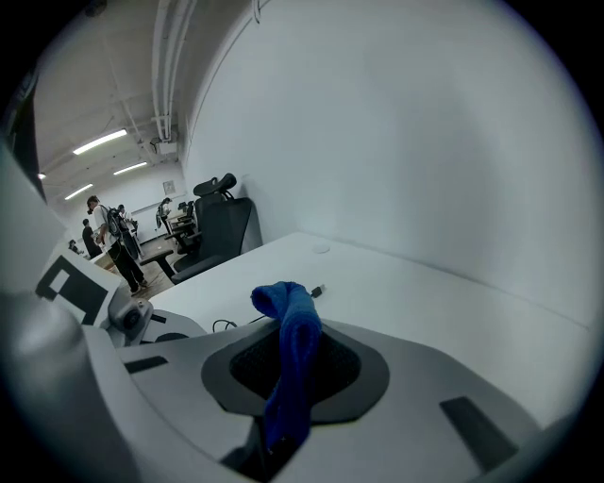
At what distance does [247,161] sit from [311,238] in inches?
24.12

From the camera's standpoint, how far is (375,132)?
275 millimetres

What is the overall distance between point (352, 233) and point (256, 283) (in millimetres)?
321

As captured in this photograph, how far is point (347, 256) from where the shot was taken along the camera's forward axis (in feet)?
1.29

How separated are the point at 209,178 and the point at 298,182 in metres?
1.42

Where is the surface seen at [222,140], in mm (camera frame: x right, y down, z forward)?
(-611, -829, 884)

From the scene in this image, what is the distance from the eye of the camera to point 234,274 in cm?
38.0

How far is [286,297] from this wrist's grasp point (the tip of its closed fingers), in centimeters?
1.3

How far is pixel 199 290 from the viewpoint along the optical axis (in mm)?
328

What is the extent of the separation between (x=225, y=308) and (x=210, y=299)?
0.198 feet

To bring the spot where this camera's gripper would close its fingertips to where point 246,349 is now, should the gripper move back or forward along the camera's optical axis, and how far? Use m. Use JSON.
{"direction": "back", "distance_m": 0.049}

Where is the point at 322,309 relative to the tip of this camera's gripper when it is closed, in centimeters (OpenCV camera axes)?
(4.6, 6.2, 13.6)

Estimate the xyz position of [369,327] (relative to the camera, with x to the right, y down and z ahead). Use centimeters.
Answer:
(10.8, 12.8, 19.3)

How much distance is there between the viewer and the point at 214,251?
925 mm

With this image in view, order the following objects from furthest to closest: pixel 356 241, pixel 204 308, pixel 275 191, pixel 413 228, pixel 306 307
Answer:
pixel 275 191
pixel 356 241
pixel 413 228
pixel 204 308
pixel 306 307

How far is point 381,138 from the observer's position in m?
0.27

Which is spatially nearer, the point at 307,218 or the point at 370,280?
the point at 370,280

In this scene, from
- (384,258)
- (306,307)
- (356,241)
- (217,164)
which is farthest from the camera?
(217,164)

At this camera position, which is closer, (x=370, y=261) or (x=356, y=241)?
(x=370, y=261)

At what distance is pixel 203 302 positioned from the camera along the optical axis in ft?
0.93

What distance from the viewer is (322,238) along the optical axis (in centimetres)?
52.5

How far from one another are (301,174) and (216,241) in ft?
2.52

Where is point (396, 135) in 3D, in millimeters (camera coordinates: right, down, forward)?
(222, -256, 243)

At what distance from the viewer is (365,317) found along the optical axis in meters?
0.21

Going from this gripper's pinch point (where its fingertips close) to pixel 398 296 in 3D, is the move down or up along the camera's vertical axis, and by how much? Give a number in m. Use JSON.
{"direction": "down", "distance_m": 0.045}

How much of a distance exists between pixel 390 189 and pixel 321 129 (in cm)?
27.8

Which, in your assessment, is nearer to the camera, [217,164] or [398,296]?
[398,296]
